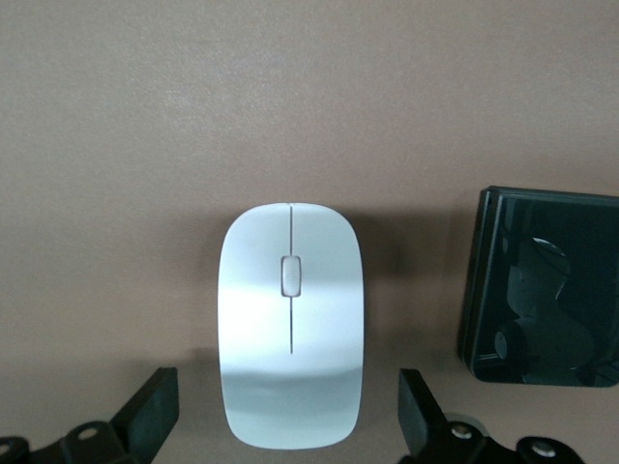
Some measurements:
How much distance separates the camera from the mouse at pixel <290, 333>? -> Depth: 15.3 centimeters.
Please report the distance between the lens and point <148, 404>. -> It's about 12.5 centimeters away.
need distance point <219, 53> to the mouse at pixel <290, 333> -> ~11.7 centimeters
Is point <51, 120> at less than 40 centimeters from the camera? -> yes
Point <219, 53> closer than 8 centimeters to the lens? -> no
